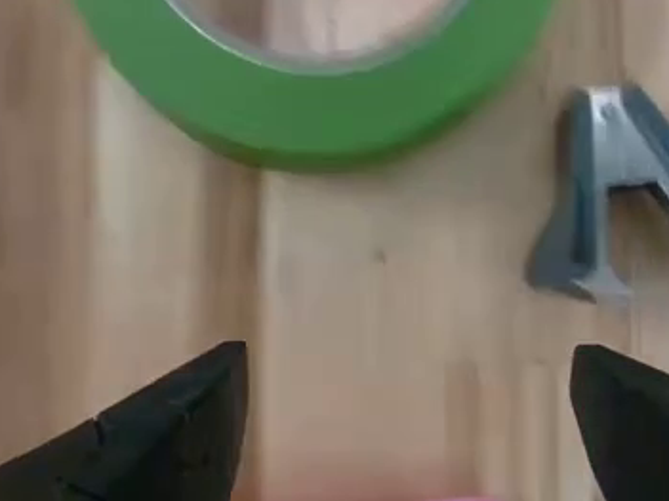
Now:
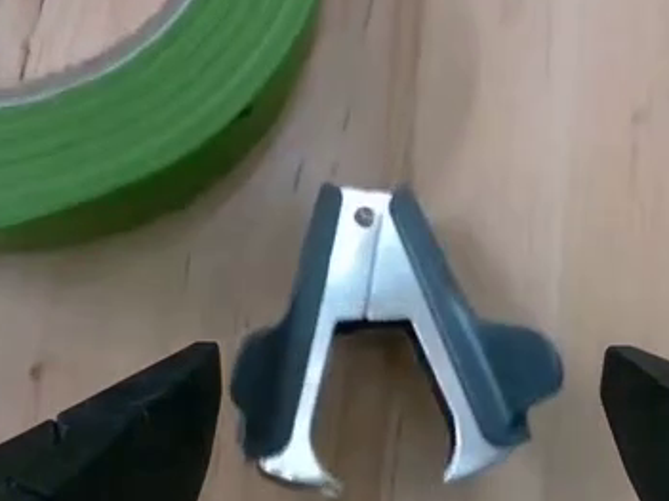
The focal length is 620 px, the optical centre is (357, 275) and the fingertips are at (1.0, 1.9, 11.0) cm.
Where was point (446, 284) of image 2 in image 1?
out of view
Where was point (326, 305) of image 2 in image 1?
[598, 176]
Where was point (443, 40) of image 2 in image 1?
out of view
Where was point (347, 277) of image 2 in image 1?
[607, 154]
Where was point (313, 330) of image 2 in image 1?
[593, 194]
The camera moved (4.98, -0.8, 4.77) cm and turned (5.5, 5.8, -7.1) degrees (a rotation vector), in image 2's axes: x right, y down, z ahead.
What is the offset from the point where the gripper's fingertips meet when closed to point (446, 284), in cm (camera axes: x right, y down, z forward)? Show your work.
Same point in image 1: out of view, so can't triangulate
Depth: about 11.1 cm
Right of the camera = (x - centre x) * depth / focal length = (446 - 357) * 11.1 / 620 = 1.6 cm
Down from the camera = (y - centre y) * depth / focal length = (284 - 275) * 11.1 / 620 = 0.2 cm
From the fingertips = (right, down, depth) - fingertips = (1.6, 0.2, 11.1) - (1.0, 1.9, 11.0) = (0.6, -1.7, 0.1) cm
Between the fingers? maybe
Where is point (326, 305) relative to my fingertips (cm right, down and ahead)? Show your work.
Same point in image 1: (598, 176)
Lens distortion: small
Without the rotation = (598, 176) rotated by (-5.5, -5.8, 7.1) degrees = (533, 264)
Disparity in x = 533 - 326 = 207 px
Pixels from centre = 533 - 357 = 176 px
Depth = (focal length * move right - pixels from centre * move ahead) / disparity = (620 * 4.98 - 176 * 4.77) / 207 = (3087.6 - 839.52) / 207 = 2248.08 / 207 = 10.9 cm
Right of the camera = (x - centre x) * depth / focal length = (326 - 357) * 10.9 / 620 = -0.5 cm
Down from the camera = (y - centre y) * depth / focal length = (305 - 275) * 10.9 / 620 = 0.5 cm
From the fingertips = (right, down, depth) - fingertips = (-0.5, 0.5, 10.9) - (1.0, 1.9, 11.0) = (-1.5, -1.4, -0.1) cm
Between the fingers? maybe
